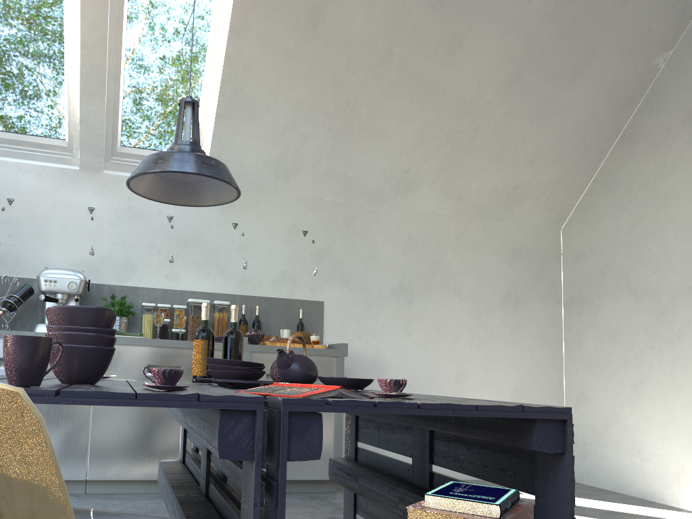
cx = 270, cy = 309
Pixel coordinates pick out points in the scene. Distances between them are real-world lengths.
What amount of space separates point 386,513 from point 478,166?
3.61m

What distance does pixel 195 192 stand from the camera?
2423mm

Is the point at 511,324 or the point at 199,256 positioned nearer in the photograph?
the point at 199,256

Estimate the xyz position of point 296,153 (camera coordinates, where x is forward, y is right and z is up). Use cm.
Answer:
(477, 20, 126)

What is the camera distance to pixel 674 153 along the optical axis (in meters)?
4.57

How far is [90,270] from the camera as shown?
4547mm

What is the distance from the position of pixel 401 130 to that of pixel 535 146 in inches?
48.6

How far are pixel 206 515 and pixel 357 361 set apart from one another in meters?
3.48

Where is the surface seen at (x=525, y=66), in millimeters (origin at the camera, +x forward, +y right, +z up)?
(4553, 1964, 1875)

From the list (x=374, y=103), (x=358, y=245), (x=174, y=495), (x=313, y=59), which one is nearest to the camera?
(x=174, y=495)

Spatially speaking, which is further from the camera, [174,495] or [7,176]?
[7,176]

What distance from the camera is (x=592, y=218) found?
17.5ft

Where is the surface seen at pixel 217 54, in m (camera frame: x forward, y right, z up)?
(4.25, -0.38, 1.84)

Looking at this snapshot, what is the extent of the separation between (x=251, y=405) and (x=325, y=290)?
12.4 feet

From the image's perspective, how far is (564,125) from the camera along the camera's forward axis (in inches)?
195

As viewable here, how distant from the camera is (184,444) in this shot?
8.52 ft

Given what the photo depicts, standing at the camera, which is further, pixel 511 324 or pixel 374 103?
pixel 511 324

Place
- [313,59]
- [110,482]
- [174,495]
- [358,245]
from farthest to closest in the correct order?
[358,245], [313,59], [110,482], [174,495]

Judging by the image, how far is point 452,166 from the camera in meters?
5.06

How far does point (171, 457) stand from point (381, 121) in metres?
3.03

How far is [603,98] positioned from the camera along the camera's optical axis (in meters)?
4.83

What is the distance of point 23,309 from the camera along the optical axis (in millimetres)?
4385

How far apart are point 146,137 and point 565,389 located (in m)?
4.35
